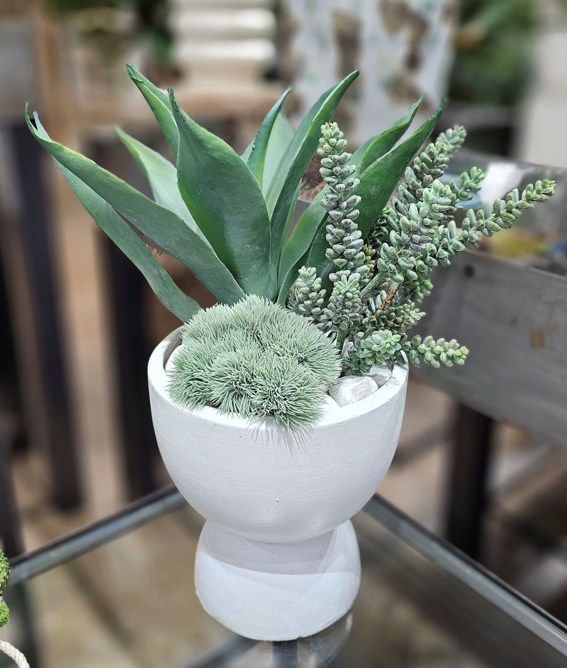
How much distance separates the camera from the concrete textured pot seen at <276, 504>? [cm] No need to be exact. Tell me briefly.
The camera is 55 cm from the concrete textured pot seen at <276, 504>.
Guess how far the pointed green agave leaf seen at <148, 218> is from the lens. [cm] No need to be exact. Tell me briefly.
Its depth is about 56 cm.
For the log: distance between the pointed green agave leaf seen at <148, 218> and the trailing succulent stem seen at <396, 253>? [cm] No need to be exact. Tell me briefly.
I get 14 cm.
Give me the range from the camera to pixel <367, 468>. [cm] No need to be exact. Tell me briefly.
Its depth is about 57 cm.
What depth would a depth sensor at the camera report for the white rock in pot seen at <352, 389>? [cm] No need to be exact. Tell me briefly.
Close to 56 cm.
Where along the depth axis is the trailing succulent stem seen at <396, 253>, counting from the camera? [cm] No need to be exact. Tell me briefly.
Roughly 55 cm.
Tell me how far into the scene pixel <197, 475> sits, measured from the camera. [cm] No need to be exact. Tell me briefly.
The depth is 56 cm.
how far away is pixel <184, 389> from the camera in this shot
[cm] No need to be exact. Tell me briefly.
Roughly 55 cm.
